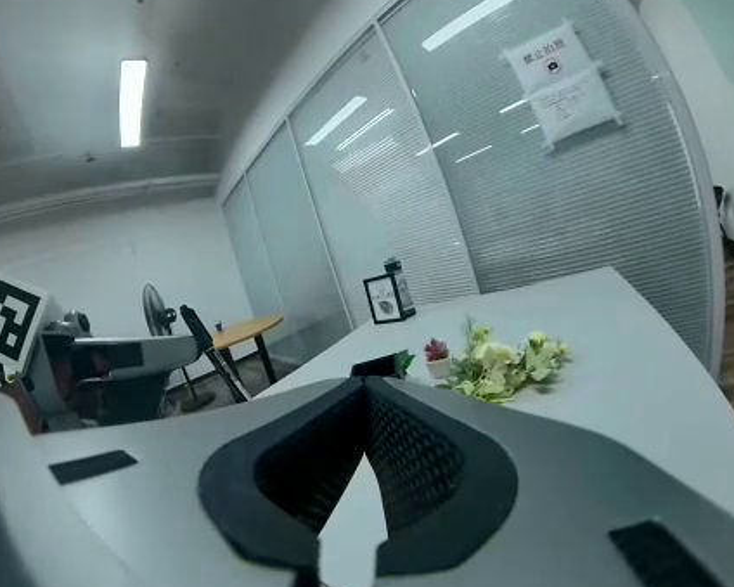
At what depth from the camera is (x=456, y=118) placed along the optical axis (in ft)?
3.492

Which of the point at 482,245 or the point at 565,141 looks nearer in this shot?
the point at 565,141

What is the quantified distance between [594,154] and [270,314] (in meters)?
3.418

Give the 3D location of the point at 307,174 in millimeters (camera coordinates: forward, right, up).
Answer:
(1965, -497, 972)

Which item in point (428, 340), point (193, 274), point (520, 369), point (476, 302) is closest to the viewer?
point (520, 369)

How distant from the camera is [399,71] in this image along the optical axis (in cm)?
113.0

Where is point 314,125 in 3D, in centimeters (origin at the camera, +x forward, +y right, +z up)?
(173.6, -41.7, 128.8)

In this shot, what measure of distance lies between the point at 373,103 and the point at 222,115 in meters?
2.755

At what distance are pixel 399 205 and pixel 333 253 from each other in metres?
0.764

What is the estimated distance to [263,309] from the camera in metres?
3.408

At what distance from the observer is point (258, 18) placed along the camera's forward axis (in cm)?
155.7

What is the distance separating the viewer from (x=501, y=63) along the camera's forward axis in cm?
81.3

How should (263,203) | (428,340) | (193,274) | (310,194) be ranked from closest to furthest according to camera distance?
(428,340) < (310,194) < (263,203) < (193,274)

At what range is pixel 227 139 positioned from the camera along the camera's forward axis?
2835 mm

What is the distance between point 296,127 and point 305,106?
201 mm

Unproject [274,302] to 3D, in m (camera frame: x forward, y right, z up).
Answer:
(3.113, -1.127, -0.123)

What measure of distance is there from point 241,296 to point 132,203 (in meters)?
2.159

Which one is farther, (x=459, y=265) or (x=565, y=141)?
(x=459, y=265)

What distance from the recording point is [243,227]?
10.483ft

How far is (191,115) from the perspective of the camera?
262.4 centimetres

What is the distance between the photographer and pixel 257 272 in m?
3.237

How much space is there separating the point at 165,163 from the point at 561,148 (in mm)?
4640

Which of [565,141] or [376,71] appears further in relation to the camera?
[376,71]
